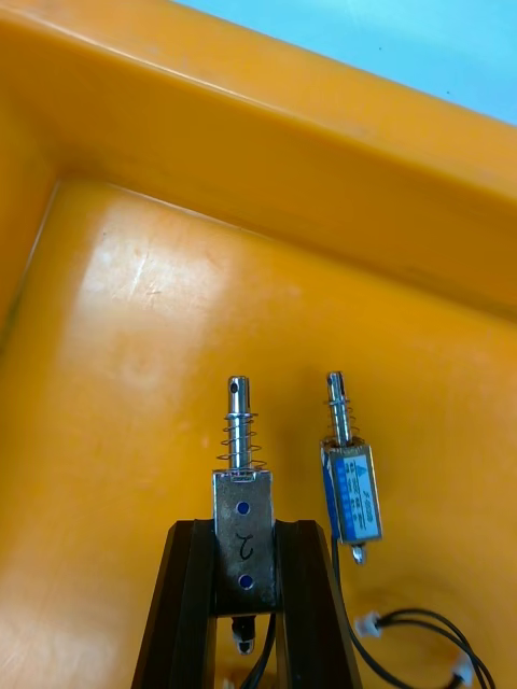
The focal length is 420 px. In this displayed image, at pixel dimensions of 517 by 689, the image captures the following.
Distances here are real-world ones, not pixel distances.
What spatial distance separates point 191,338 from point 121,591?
88mm

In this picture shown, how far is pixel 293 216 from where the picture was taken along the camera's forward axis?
0.420 feet

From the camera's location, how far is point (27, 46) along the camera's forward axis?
0.087 m

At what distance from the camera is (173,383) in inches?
5.72

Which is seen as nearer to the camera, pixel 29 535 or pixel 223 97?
pixel 223 97

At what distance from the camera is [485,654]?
0.480 feet

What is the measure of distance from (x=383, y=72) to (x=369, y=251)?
75 millimetres

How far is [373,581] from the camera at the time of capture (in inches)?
5.73

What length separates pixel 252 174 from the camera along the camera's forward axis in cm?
11.1

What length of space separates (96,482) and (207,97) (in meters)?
0.121

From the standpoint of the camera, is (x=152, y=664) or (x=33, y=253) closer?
(x=152, y=664)

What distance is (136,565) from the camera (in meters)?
0.141

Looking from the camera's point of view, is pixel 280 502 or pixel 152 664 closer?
pixel 152 664

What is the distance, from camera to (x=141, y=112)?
9.8 cm

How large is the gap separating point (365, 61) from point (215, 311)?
0.109 meters

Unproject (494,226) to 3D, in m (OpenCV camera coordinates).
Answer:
(0.058, -0.025, 0.099)

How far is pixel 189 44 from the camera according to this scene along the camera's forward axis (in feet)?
0.270

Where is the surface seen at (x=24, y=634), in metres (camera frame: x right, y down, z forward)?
(-0.074, 0.099, 0.138)

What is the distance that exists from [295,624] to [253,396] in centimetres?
7.9

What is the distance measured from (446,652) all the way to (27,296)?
0.190 meters

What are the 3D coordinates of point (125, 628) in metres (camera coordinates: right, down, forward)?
(-0.041, 0.099, 0.140)
